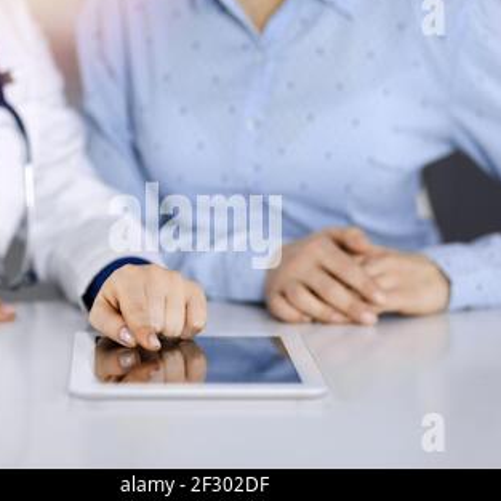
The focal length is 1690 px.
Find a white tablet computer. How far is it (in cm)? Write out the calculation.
Position in the image: (196, 370)
Opposite edges: (74, 370), (317, 367)
Apparent span = √((317 − 74)² + (370 − 367)²) = 243 px
Actual span ≈ 22.9 cm
Depth = focal length × actual span / apparent span = 1690 × 22.9 / 243 = 159.3 cm
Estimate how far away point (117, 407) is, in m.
1.493
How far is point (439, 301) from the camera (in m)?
1.906
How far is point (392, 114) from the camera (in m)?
2.043
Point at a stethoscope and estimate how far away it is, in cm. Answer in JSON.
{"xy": [18, 245], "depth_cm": 200.0}
